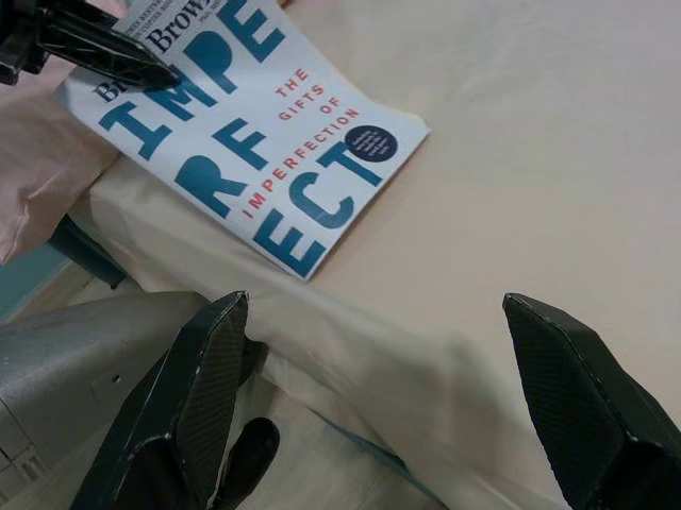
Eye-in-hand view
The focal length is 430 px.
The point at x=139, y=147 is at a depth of 9.9 inches.
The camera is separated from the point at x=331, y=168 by 10.6 inches.
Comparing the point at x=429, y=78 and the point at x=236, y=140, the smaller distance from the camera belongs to the point at x=236, y=140.
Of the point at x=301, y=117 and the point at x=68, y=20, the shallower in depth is the point at x=68, y=20.
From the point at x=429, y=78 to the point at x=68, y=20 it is 9.7 inches.
